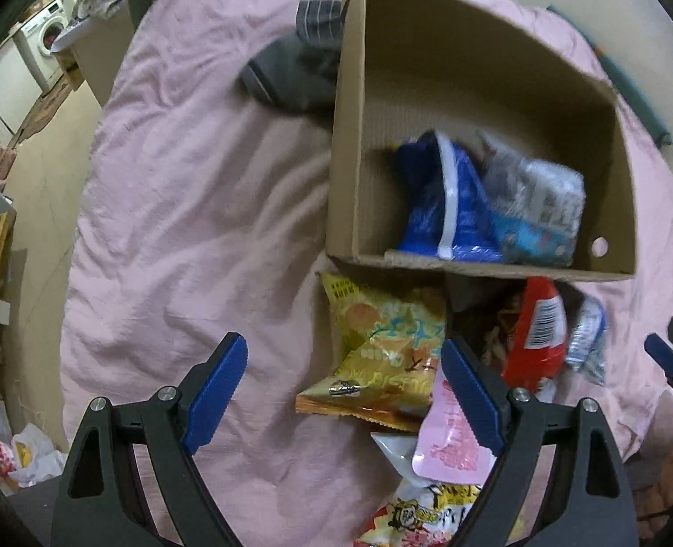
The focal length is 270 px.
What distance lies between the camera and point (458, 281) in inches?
7.17

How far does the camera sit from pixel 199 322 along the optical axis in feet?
0.504

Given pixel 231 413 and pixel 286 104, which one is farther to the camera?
pixel 286 104

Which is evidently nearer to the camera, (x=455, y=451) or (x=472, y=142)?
(x=455, y=451)

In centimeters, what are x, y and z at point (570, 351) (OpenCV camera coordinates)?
(16.4, 5.7, 13.3)

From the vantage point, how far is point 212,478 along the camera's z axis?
0.432ft

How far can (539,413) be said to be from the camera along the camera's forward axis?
55 millimetres

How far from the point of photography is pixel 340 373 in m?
0.136

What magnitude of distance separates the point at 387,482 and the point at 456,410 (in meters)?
0.072

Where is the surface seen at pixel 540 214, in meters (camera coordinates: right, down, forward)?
(0.158, -0.044, 0.165)

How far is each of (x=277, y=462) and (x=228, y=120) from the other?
271 millimetres

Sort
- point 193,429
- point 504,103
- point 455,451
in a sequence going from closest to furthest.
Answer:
point 193,429 → point 455,451 → point 504,103

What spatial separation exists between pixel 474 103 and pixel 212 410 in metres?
0.299

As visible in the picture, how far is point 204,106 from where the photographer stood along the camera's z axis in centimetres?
20.4

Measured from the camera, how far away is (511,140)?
0.685ft

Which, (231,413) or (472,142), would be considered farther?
(472,142)

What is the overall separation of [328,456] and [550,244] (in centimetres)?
22.6

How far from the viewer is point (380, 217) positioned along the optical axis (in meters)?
0.191

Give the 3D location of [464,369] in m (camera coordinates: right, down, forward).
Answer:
(0.045, 0.034, 0.085)

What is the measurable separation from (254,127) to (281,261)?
0.414 feet

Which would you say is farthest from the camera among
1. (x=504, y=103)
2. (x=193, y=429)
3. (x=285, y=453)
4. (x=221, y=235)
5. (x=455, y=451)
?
(x=504, y=103)

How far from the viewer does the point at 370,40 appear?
15.3cm

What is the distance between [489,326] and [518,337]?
0.043m
